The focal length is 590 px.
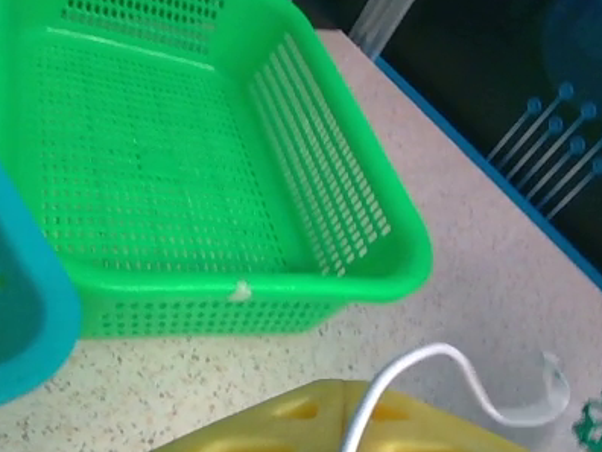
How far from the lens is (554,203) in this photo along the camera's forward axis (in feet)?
2.401

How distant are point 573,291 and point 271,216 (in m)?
0.365

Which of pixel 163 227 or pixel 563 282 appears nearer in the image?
pixel 163 227

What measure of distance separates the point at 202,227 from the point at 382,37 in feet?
1.711

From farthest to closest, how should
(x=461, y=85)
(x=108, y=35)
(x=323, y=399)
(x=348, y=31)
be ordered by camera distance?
(x=348, y=31)
(x=461, y=85)
(x=108, y=35)
(x=323, y=399)

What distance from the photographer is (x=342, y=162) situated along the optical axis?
0.449 meters

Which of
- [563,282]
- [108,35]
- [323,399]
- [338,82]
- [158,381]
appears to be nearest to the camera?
[323,399]

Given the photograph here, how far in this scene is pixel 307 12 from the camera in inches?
30.08

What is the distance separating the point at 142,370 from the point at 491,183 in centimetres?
51.5

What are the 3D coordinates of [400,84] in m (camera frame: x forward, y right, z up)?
(0.834, 0.143, 0.203)

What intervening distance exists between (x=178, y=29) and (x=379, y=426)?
0.538m

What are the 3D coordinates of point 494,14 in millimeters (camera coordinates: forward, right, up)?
(736, 250, 272)

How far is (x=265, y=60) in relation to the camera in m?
0.561

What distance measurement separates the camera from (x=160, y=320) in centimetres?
32.2

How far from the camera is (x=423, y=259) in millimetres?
369

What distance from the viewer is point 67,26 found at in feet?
1.679

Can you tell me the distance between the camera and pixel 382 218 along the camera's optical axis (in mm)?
407

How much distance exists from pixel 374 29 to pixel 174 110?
427 mm

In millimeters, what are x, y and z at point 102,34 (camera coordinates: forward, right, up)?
(528, -176, 171)

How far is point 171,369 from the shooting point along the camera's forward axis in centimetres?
35.1

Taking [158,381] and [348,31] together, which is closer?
[158,381]

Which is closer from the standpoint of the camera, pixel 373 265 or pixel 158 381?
pixel 158 381

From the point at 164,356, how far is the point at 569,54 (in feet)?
1.937
